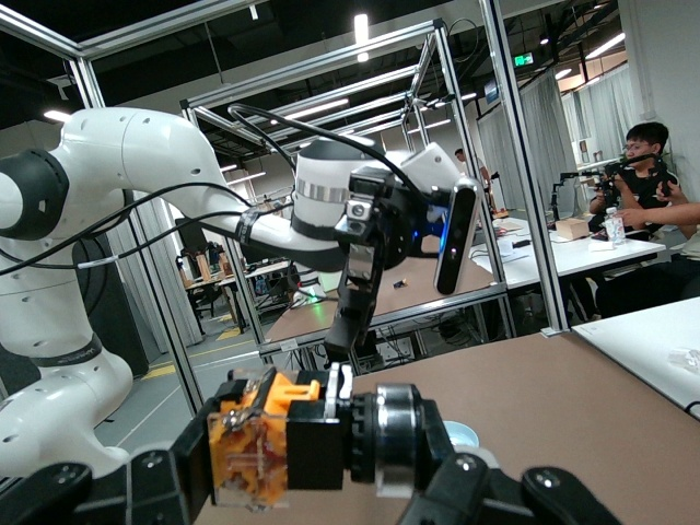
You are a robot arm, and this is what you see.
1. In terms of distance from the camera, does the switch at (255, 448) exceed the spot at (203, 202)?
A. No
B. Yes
A. No
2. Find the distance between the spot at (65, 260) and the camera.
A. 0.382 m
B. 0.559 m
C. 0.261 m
B. 0.559 m
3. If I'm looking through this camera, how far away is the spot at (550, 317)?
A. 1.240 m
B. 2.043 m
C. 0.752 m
A. 1.240 m
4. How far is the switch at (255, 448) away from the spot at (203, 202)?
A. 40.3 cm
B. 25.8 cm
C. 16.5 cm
A. 40.3 cm
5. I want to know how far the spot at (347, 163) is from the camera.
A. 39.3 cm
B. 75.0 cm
A. 39.3 cm
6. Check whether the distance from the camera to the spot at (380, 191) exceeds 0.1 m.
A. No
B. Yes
B. Yes
